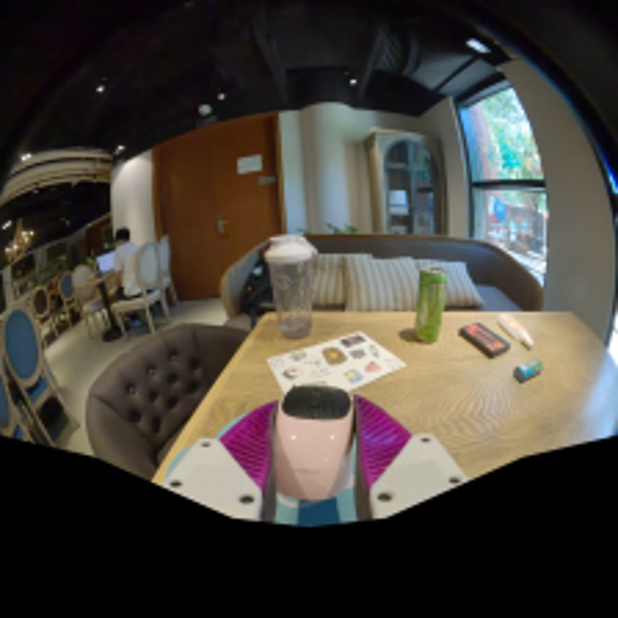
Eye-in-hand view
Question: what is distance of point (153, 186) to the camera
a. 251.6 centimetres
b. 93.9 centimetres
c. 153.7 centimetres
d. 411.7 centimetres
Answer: a

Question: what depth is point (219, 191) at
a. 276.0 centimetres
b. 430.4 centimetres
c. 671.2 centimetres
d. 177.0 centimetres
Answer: a

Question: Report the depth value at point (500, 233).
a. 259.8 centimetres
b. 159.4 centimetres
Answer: b

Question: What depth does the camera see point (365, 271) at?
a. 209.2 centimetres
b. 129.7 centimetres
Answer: b

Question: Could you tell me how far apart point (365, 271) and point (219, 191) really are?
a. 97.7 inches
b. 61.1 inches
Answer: a

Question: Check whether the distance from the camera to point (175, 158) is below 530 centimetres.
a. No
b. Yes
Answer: b

